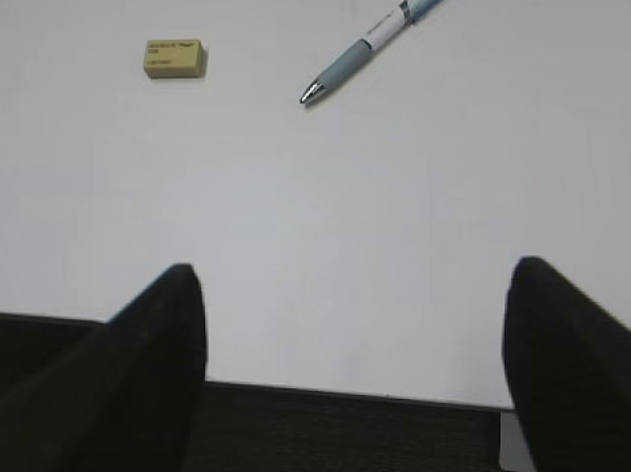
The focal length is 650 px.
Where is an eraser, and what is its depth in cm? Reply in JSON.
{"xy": [176, 57], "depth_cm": 38.6}
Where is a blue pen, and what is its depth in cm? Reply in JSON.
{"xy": [385, 27], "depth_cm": 38.9}
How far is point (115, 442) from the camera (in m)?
0.081
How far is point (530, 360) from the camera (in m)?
0.107
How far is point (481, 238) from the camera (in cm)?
33.6
